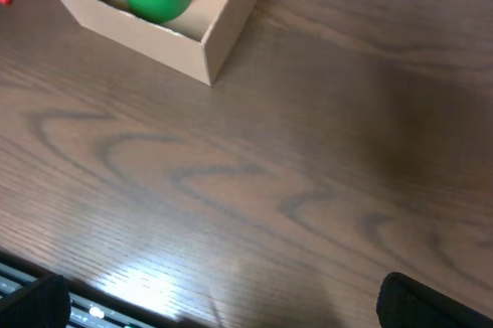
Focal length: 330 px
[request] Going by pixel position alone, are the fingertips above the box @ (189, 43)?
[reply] No.
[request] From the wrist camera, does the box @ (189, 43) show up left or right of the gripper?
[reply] Left!
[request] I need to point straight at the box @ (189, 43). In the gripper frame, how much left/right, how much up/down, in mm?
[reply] Shift 32 mm to the left and 60 mm up.
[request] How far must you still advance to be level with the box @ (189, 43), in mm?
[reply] Looks like 268 mm.
